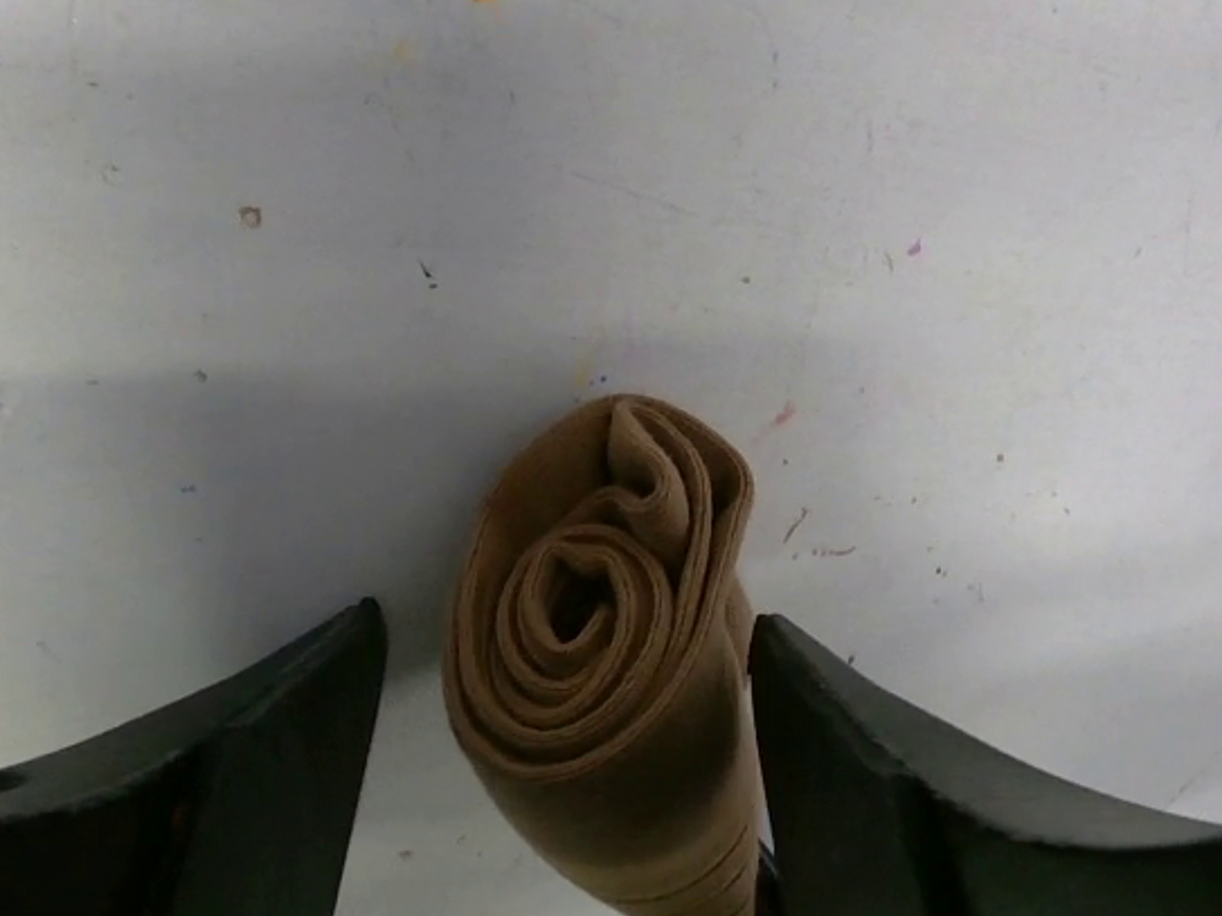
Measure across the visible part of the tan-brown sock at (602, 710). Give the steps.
Physical span ≈ 8.3 cm
Edges: (591, 405), (609, 904)
Span in the image = √((609 - 591)² + (904 - 405)²) = 499 px
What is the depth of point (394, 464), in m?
0.142
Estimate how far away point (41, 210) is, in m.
0.106
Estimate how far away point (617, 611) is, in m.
0.129
